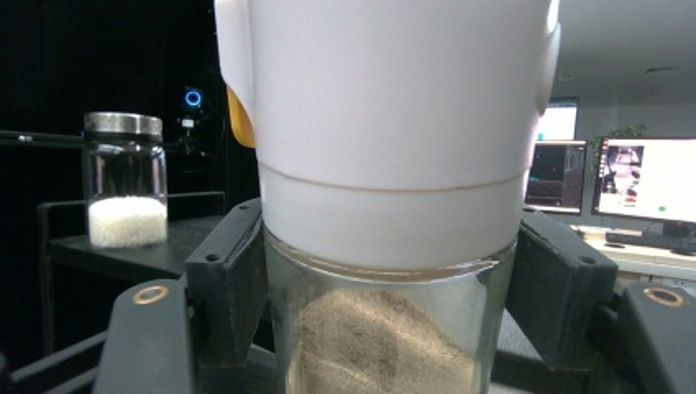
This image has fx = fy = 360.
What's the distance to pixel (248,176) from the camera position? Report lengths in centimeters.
about 148.7 centimeters
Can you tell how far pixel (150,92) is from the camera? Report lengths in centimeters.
about 121.4 centimeters
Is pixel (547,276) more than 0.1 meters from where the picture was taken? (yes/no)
no
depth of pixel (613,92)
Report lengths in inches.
about 167.1 inches
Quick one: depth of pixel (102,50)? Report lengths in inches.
about 41.5 inches
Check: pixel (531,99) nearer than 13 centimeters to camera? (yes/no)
yes
